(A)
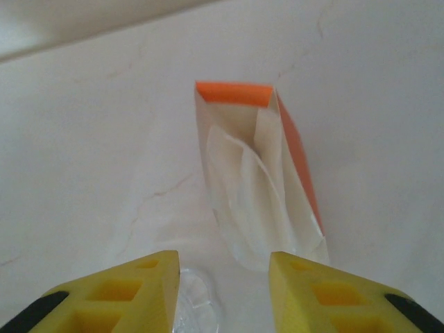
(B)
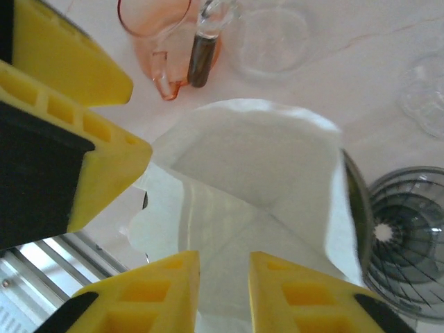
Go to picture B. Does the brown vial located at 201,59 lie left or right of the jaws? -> left
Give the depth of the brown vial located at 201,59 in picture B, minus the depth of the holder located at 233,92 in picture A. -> 89 mm
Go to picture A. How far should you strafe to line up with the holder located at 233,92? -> right: 6 mm
